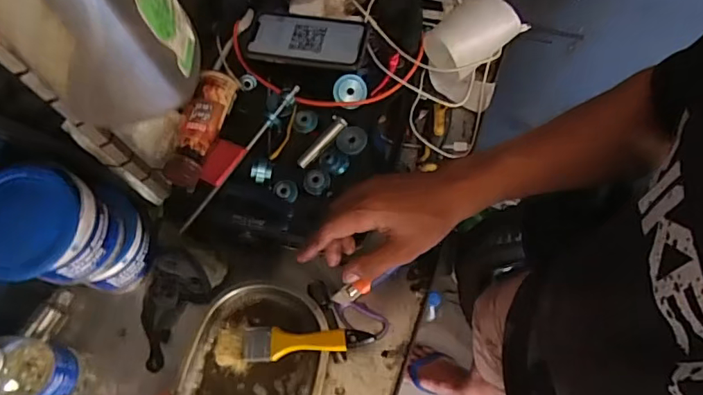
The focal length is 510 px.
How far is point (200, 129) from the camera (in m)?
0.59
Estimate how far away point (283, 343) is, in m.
0.56
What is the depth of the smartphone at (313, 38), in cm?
66.2
